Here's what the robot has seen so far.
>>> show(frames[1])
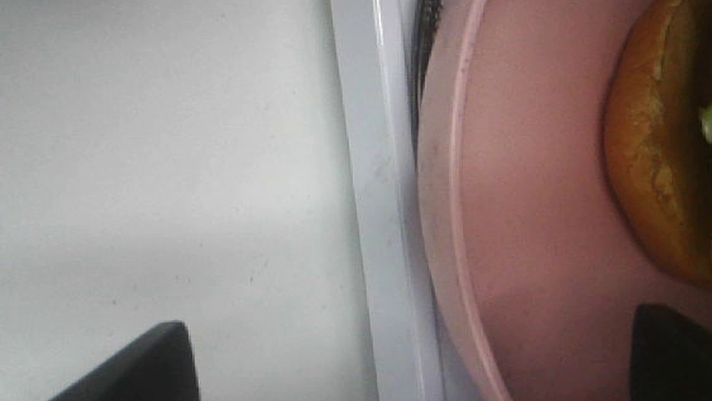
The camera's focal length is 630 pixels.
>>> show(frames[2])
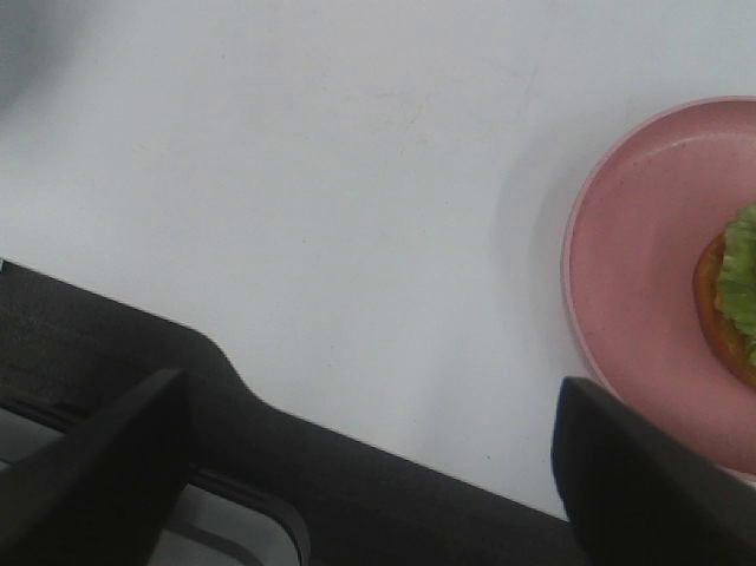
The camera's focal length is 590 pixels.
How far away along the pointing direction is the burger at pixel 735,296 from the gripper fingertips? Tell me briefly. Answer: Close to 156 mm.
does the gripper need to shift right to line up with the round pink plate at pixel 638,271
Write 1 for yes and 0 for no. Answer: 1
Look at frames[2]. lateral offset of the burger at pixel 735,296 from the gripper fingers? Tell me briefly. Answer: About 173 mm right, I think.
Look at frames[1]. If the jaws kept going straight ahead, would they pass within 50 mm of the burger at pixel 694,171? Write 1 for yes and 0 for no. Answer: 0
